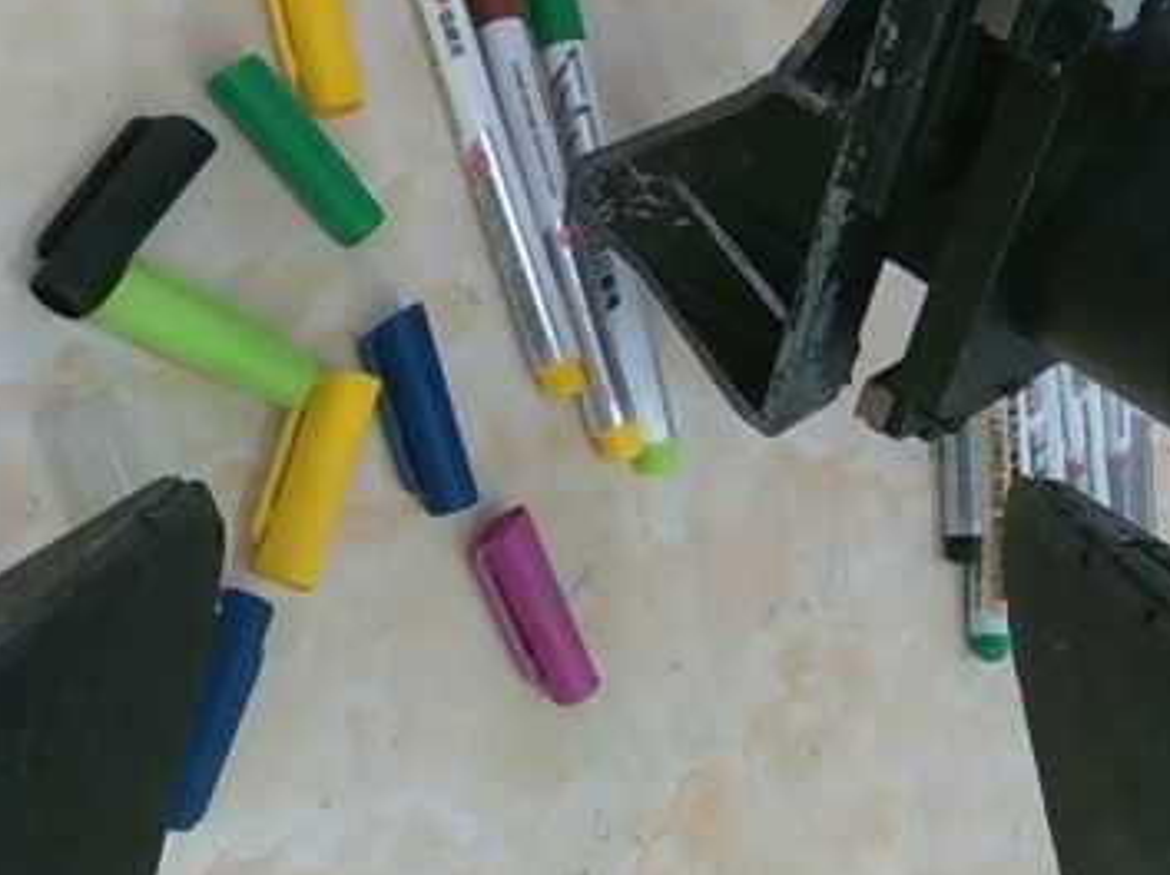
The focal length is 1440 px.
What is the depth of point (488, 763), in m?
0.29
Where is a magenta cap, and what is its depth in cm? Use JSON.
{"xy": [531, 598], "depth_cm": 29.2}
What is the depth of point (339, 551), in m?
0.28
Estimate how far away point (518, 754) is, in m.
0.29
